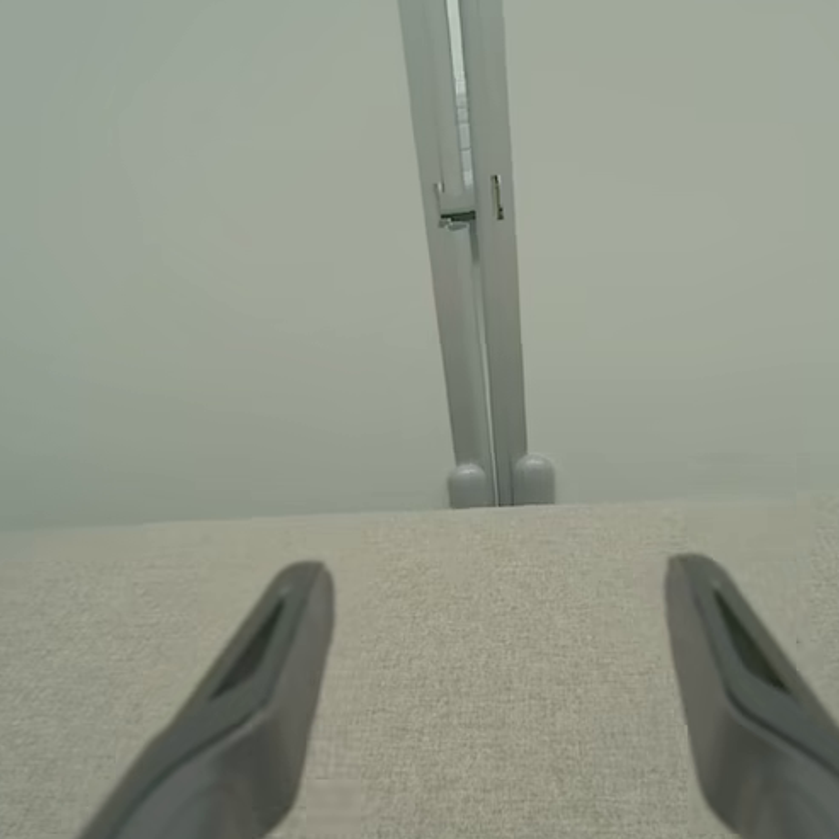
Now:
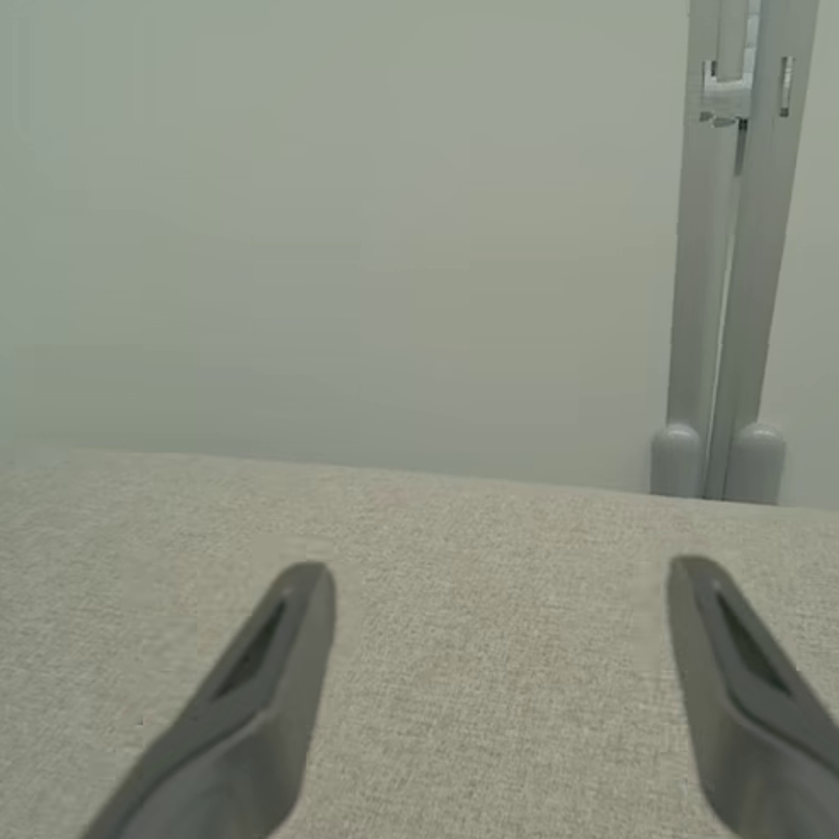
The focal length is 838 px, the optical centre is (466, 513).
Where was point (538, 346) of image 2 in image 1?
[341, 413]
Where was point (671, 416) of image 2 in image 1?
[459, 458]
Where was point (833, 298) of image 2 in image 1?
[563, 352]
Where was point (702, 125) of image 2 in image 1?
[440, 228]
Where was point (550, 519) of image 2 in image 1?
[343, 531]
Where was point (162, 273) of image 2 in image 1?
[0, 384]
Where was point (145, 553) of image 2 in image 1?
[22, 597]
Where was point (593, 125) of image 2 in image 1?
[357, 235]
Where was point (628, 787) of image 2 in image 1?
[392, 678]
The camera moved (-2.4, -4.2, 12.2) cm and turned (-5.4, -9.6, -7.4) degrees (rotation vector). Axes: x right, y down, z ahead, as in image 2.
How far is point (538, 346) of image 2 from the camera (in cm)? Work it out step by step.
Match in image 1: (341, 413)
Lens distortion: small
Without the rotation = (341, 413) rotated by (5.4, 9.6, 7.4) degrees = (500, 327)
Parallax in x = 500 - 538 = -38 px
Pixels from centre = 500 - 466 = 34 px
Depth = (focal length * move right - pixels from centre * move ahead) / parallax = (838 * (-2.4) - 34 * 12.2) / (-38) = (-2011.2 - 414.8) / (-38) = -2426 / (-38) = 63.8 cm
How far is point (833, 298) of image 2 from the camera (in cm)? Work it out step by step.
Match in image 1: (563, 352)
Lens distortion: small
Without the rotation = (563, 352) rotated by (5.4, 9.6, 7.4) degrees = (740, 285)
Parallax in x = 740 - 833 = -93 px
Pixels from centre = 740 - 466 = 274 px
Depth = (focal length * move right - pixels from centre * move ahead) / parallax = (838 * (-2.4) - 274 * 12.2) / (-93) = (-2011.2 - 3342.8) / (-93) = -5354 / (-93) = 57.6 cm
